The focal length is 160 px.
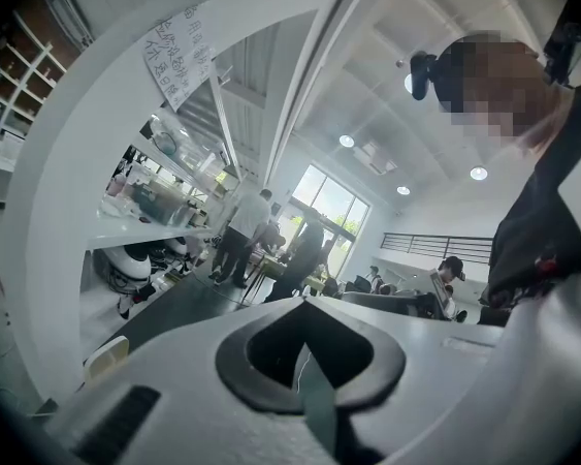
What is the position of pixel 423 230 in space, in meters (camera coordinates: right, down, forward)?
(5.180, -0.002, 4.906)

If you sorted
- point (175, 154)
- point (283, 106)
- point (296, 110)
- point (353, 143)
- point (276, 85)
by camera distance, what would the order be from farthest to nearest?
point (353, 143)
point (296, 110)
point (283, 106)
point (276, 85)
point (175, 154)

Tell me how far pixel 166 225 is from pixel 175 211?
0.436ft

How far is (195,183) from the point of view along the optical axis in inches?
39.22

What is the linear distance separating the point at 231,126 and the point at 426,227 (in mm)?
7192

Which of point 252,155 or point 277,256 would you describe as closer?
point 277,256

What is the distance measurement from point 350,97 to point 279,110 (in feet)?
11.815

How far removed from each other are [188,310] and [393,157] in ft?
22.166

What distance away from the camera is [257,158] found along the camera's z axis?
12.360ft

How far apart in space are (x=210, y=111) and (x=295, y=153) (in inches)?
226.69

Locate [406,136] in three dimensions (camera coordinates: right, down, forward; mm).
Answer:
(3631, -2998, 3667)

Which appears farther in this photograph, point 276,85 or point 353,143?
point 353,143

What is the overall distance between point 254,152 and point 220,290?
3.343 metres

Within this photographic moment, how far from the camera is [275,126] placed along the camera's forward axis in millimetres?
1922

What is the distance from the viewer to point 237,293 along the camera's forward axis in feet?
7.673

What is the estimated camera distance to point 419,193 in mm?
5417

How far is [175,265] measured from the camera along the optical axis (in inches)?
54.23

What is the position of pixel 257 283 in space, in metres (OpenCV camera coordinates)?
(-0.624, 0.965, 2.850)

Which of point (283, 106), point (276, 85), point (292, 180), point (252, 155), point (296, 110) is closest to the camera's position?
point (276, 85)

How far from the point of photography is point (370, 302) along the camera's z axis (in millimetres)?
134

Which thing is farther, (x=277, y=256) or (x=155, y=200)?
(x=277, y=256)

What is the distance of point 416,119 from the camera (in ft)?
9.690

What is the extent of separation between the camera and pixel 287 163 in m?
5.864
